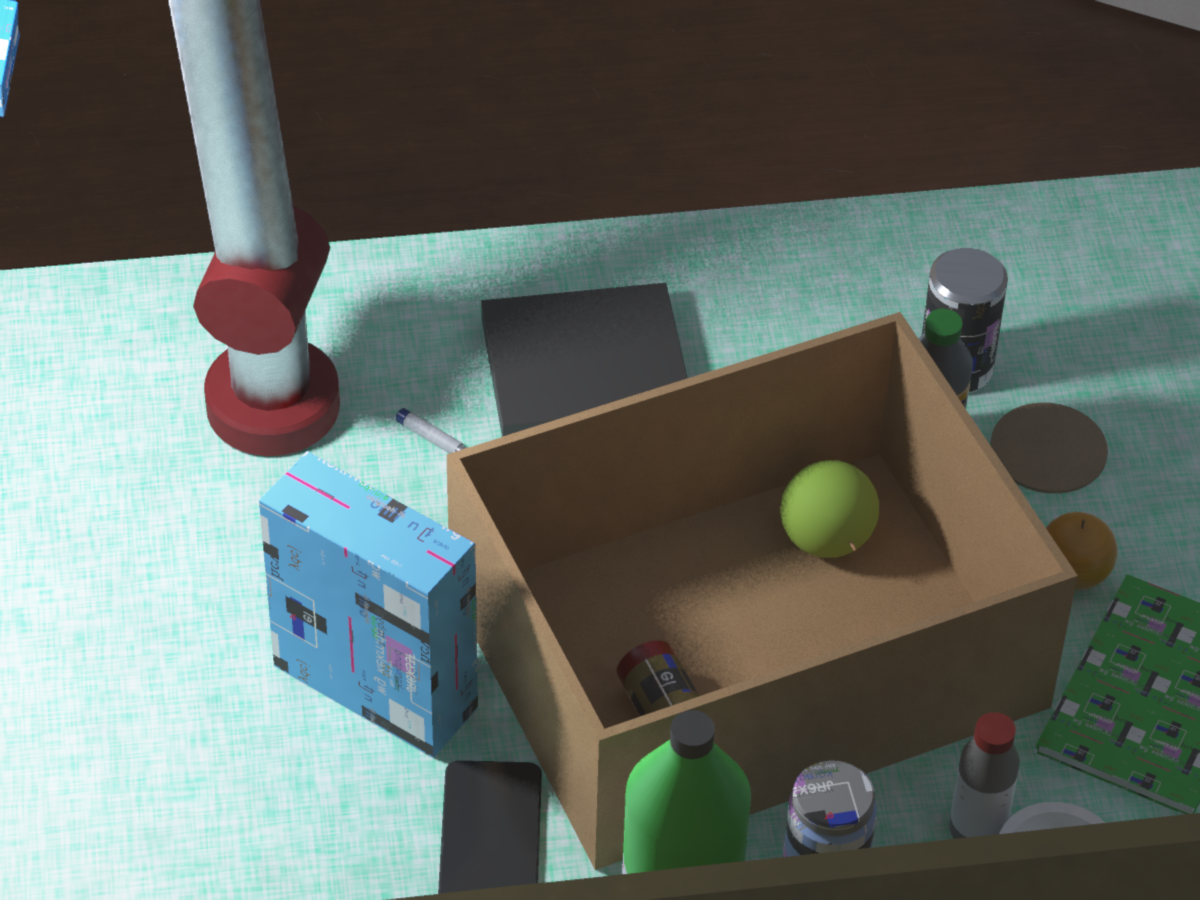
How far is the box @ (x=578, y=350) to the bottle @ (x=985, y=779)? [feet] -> About 1.9ft
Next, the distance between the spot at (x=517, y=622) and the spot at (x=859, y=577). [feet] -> About 1.1ft
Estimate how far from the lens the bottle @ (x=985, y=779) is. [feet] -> About 8.4ft
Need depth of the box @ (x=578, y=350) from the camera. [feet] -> About 9.6ft
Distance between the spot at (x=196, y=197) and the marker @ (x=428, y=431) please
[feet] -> About 5.2ft
